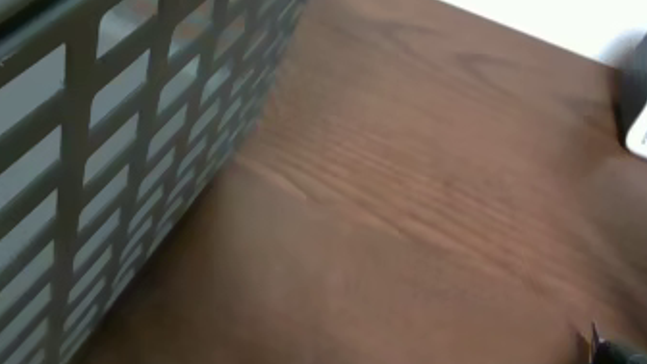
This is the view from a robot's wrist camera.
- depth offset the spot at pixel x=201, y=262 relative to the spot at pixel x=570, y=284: -3.1 in
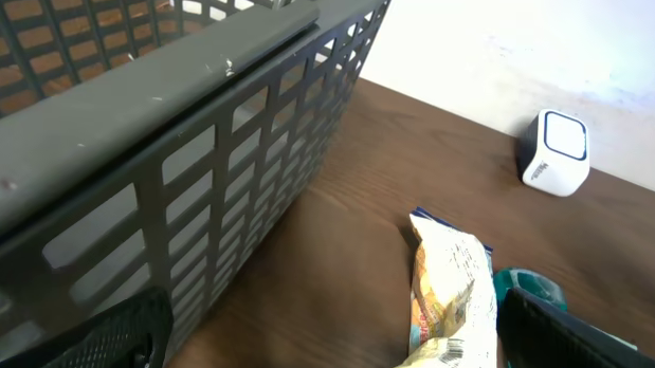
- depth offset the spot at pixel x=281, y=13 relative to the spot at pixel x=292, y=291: -8.8 in
